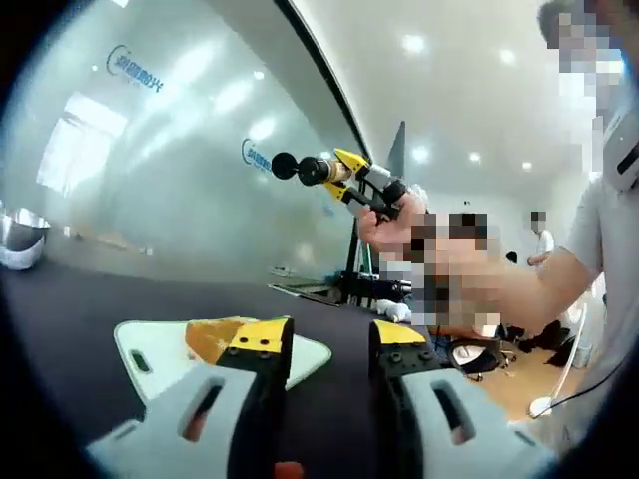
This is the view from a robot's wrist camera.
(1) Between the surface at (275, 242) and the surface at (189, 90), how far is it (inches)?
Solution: Around 31.8 inches.
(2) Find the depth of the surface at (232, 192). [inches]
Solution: Around 29.6 inches.
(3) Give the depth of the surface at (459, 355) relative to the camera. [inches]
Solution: Around 29.8 inches.
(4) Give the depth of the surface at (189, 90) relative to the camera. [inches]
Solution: Around 18.5 inches.
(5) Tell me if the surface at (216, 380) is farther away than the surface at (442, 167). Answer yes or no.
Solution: No.
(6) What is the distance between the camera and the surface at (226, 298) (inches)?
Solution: Around 19.9 inches.
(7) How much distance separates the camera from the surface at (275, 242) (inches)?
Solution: Around 41.4 inches.
